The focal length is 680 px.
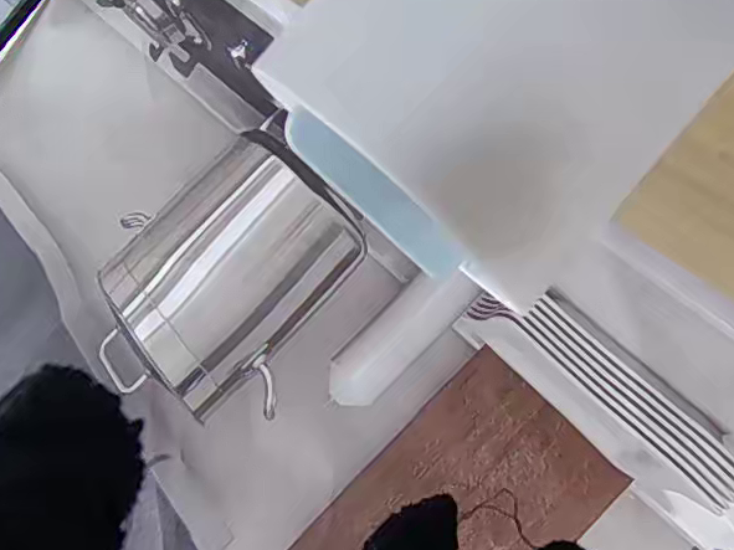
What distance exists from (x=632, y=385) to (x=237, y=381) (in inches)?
13.57

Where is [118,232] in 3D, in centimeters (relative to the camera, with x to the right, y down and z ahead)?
(-26.4, -4.2, 79.5)

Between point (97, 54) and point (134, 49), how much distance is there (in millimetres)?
63

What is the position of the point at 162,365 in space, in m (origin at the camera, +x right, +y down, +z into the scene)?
(-0.189, 0.088, 0.667)

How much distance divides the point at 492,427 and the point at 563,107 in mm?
373

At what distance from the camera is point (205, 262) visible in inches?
27.54

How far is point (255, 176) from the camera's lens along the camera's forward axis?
719 millimetres

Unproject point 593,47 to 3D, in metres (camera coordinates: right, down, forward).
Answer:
(0.053, -0.053, 0.159)

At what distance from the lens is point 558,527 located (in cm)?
44.4

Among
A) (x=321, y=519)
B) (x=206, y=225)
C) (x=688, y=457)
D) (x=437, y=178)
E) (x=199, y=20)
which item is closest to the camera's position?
(x=437, y=178)

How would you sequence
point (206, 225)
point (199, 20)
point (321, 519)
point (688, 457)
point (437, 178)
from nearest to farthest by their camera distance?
1. point (437, 178)
2. point (688, 457)
3. point (321, 519)
4. point (206, 225)
5. point (199, 20)

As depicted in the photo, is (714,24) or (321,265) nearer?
(714,24)

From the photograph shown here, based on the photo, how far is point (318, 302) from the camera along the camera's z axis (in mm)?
620

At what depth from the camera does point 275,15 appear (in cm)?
80.7

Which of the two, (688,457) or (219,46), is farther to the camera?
(219,46)

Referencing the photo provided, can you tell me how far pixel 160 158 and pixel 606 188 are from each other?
0.71 m

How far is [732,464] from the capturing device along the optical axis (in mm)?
398

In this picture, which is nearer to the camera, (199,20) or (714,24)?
(714,24)

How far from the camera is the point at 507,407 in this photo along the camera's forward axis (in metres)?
0.50

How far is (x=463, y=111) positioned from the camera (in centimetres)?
15.6

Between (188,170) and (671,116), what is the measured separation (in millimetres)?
667

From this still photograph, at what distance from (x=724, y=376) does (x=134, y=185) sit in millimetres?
651

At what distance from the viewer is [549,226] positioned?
17.0 cm
